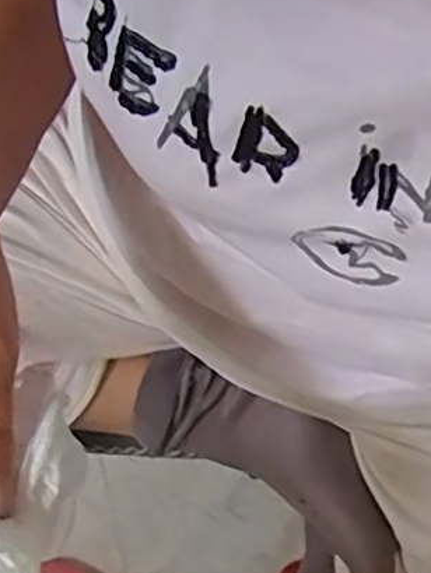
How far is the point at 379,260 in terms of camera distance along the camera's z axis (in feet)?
0.957

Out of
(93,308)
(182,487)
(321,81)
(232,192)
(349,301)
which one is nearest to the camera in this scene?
(321,81)

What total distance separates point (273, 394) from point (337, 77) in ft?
0.807

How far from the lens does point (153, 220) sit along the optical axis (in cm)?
38.1

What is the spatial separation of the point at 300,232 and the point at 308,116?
0.047 metres

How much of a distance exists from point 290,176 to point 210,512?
2.558ft

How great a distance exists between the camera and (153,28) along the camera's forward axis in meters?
0.264

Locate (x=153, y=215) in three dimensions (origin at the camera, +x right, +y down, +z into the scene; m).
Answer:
(-0.029, -0.032, 0.378)

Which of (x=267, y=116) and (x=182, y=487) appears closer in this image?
(x=267, y=116)

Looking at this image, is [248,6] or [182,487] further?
[182,487]

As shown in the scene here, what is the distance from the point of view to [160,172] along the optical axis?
0.292 meters

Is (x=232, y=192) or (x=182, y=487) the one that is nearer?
(x=232, y=192)

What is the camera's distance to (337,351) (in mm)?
388

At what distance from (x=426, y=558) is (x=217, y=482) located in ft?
1.603

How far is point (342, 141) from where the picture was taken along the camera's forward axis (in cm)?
26.0

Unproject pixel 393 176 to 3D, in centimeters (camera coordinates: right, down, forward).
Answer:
(5.6, -3.4, 26.6)

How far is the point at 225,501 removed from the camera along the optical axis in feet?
3.267

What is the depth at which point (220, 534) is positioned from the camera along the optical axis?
986mm

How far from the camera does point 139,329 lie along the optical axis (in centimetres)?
51.8

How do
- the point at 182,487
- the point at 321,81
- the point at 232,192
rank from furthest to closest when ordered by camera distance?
the point at 182,487 > the point at 232,192 > the point at 321,81

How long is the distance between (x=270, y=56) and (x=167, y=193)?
6.9cm

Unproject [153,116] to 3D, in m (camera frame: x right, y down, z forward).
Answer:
(-0.021, -0.056, 0.277)

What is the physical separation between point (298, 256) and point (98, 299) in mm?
223
